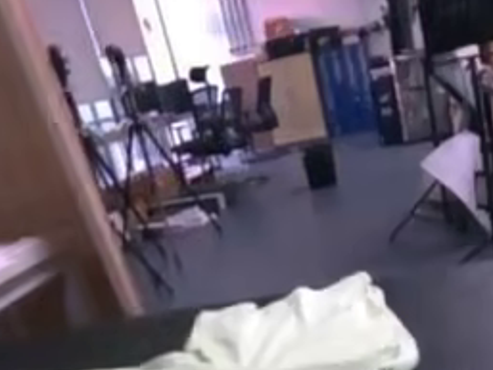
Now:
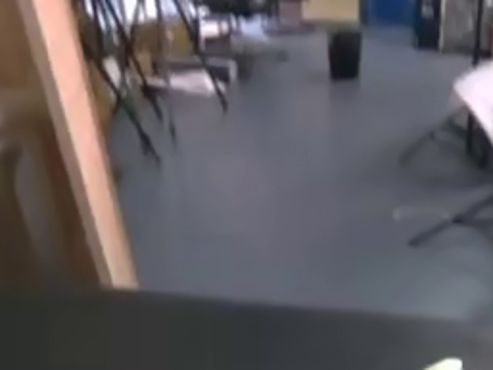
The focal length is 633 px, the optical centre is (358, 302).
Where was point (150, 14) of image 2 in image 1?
[139, 169]
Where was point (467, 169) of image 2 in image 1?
[450, 235]
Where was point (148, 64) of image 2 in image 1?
[145, 211]
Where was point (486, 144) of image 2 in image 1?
[461, 208]
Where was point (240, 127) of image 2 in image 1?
[238, 246]
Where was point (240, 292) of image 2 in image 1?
out of view
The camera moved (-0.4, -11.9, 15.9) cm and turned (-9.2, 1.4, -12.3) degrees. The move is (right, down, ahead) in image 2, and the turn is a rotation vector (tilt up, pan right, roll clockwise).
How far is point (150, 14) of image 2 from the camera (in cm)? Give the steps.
Same point in image 1: (139, 169)
Lens distortion: small
Corrected for the turn = (139, 169) rotated by (9.2, -1.4, 12.3) degrees = (156, 8)
Disparity in x = 156 - 150 = 6 px, too small to triangulate
Depth by eye ≈ 465.9 cm
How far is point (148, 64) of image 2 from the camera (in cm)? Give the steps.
Same point in image 1: (145, 211)
Lens distortion: small
Corrected for the turn = (145, 211) rotated by (9.2, -1.4, 12.3) degrees = (155, 55)
Disparity in y = 55 - 64 = -9 px, too small to triangulate
Depth by eye ≈ 459.8 cm
